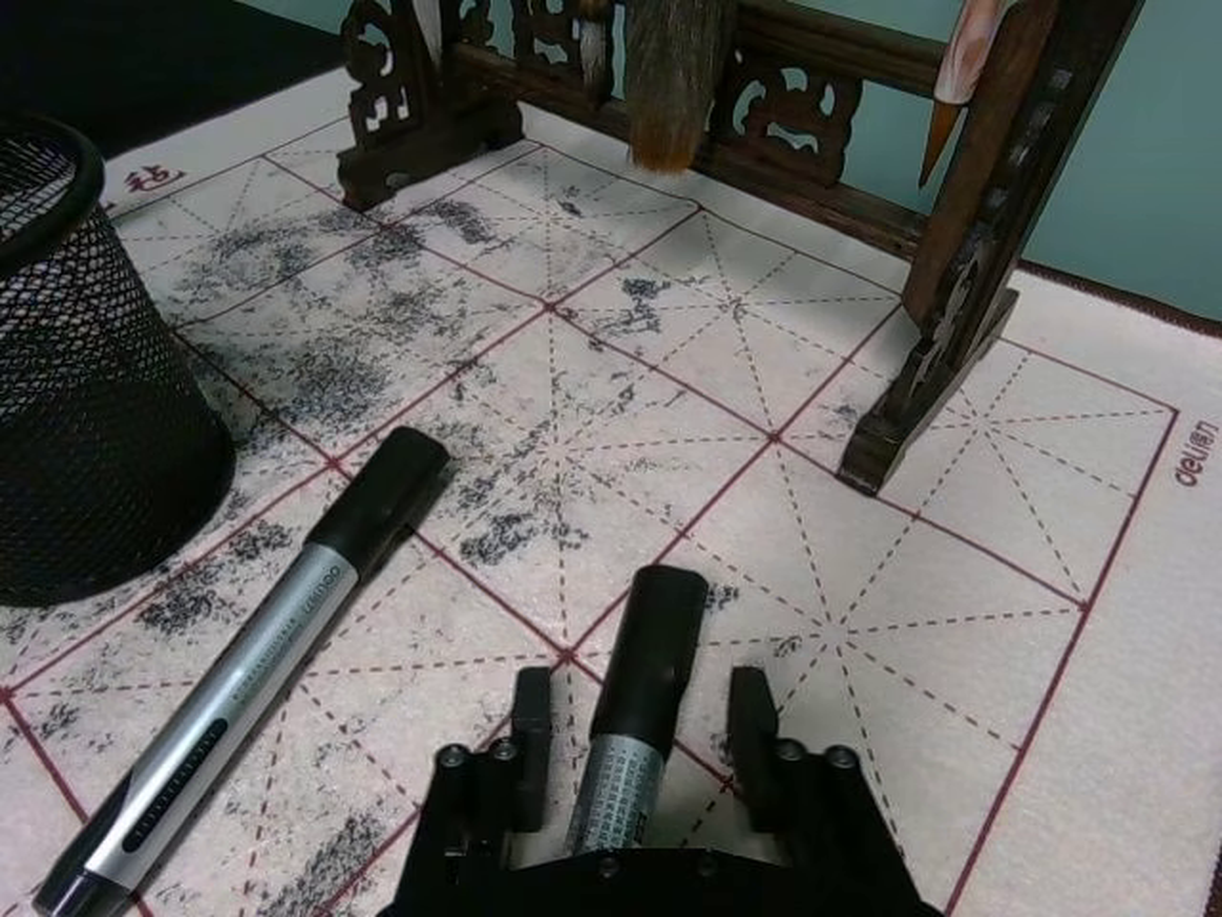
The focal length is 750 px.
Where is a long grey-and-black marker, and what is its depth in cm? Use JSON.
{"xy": [128, 831], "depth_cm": 15.2}
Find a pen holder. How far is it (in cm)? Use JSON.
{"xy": [117, 453], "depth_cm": 18.7}
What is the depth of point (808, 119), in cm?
22.5
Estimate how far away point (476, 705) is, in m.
0.184
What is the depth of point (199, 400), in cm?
22.2
